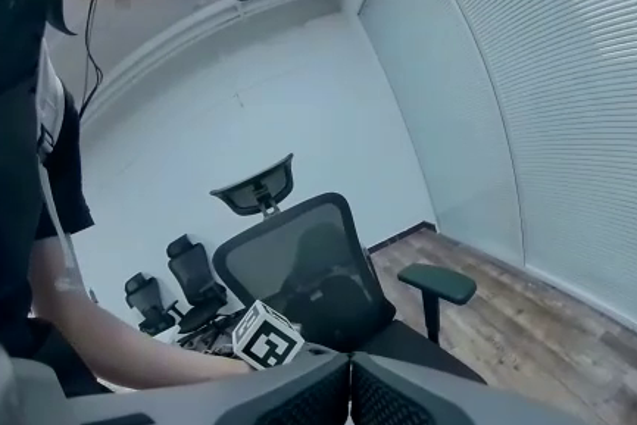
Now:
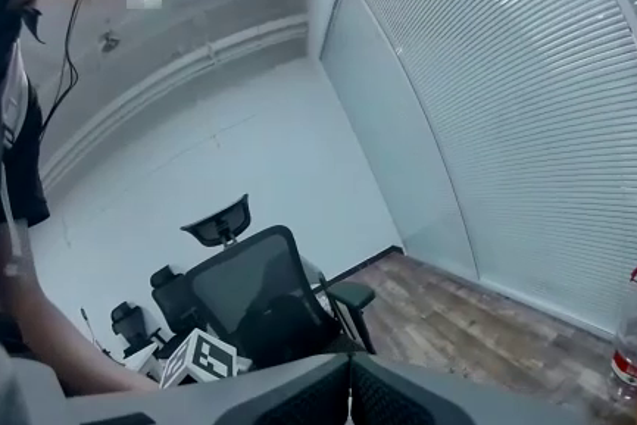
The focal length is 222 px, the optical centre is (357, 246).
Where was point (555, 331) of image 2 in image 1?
[602, 327]
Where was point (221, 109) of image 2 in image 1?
[246, 66]
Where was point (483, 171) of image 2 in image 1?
[552, 151]
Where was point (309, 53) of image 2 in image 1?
[345, 9]
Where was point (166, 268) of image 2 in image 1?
[184, 237]
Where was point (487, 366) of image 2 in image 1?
[537, 359]
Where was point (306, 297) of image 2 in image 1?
[362, 278]
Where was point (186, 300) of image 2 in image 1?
[205, 272]
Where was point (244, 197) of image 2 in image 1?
[288, 158]
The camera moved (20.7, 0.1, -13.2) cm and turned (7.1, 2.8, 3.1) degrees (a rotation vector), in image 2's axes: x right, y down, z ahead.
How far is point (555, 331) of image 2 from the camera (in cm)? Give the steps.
Same point in image 1: (602, 327)
Lens distortion: too large to triangulate
Estimated depth ~ 87.2 cm
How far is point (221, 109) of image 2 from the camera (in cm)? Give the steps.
Same point in image 1: (246, 66)
Lens distortion: too large to triangulate
Estimated depth ~ 196.5 cm
